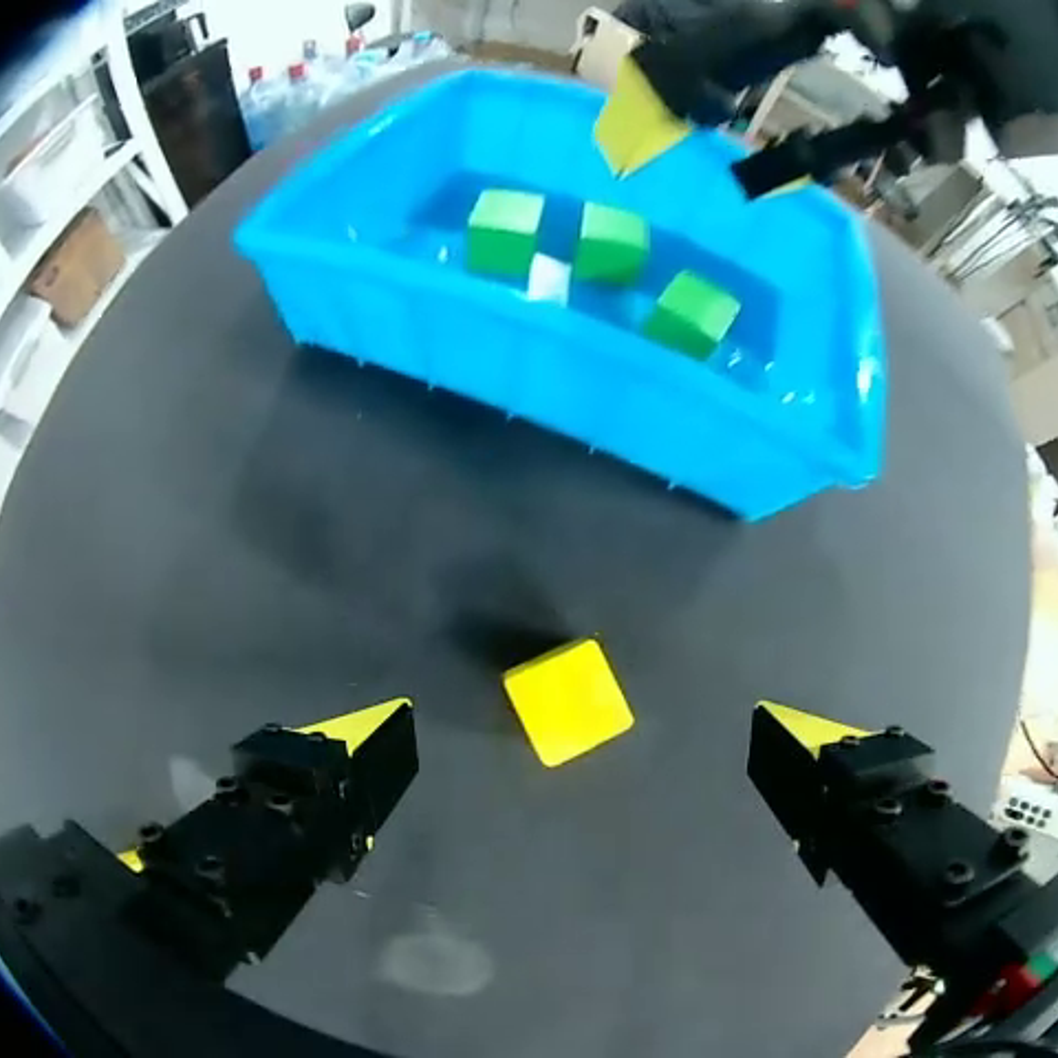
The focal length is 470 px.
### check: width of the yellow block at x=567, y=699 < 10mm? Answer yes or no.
No.

